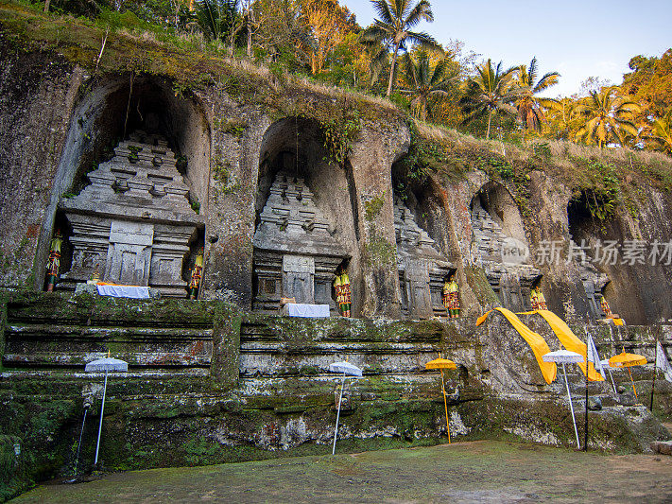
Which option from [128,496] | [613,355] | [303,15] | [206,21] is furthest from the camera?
[303,15]

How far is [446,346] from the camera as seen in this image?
662cm

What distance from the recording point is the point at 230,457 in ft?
15.3

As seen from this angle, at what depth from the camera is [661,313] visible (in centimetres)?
1310

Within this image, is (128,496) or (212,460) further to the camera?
(212,460)

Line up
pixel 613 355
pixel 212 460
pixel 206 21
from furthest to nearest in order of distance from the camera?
pixel 206 21 → pixel 613 355 → pixel 212 460

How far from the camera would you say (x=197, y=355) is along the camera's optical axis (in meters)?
5.31

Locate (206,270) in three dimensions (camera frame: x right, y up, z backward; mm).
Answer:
(-2368, -345, -7884)

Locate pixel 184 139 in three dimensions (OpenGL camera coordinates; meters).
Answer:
(-3.52, 2.61, -10.02)

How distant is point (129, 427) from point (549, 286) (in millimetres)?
11938

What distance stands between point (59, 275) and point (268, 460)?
5.66 metres

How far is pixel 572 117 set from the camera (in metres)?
25.4

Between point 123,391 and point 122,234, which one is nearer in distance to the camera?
point 123,391

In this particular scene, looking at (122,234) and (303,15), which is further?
(303,15)

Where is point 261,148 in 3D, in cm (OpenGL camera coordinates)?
(-168, 231, -970)

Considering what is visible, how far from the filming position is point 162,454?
4432 mm

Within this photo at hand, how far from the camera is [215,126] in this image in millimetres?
8887

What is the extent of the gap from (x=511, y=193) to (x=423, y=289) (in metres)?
4.80

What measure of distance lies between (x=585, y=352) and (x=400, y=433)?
248 centimetres

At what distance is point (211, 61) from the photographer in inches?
363

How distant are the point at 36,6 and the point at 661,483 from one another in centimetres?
1203

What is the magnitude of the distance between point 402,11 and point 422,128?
27.7 feet

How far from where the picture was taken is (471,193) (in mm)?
12609
